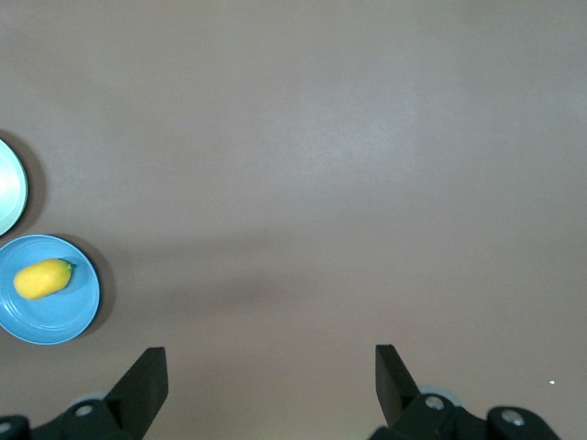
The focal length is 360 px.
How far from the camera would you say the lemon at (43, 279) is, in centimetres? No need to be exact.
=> 57
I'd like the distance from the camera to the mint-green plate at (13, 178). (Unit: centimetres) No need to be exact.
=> 60
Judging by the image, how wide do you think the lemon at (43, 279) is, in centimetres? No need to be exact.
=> 5
